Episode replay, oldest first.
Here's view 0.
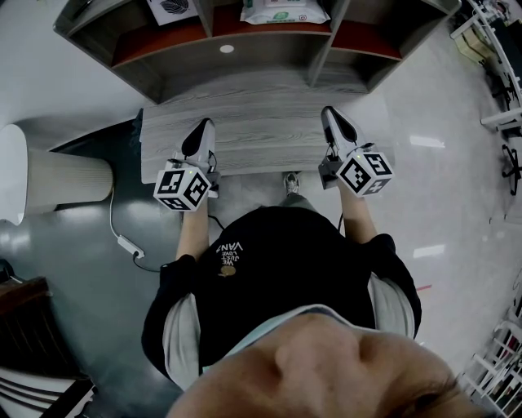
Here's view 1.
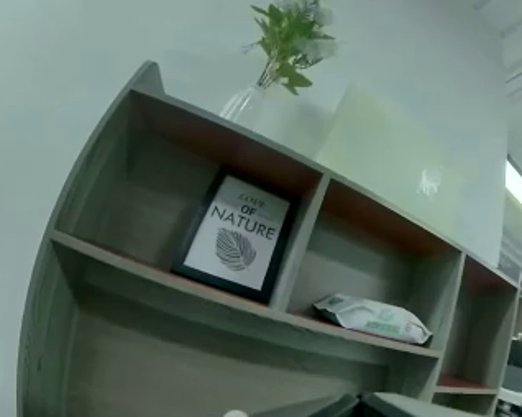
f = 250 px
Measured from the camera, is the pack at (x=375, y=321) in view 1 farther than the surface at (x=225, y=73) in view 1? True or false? false
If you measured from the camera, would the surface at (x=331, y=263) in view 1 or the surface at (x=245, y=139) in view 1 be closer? surface at (x=245, y=139) in view 1
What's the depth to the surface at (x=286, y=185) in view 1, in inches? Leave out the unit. 17.6
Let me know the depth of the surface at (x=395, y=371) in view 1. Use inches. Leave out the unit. 15.1
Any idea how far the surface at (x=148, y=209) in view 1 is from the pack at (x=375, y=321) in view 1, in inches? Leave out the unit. 16.4
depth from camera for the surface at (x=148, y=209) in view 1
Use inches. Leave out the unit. 17.3
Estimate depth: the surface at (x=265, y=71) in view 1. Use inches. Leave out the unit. 17.7
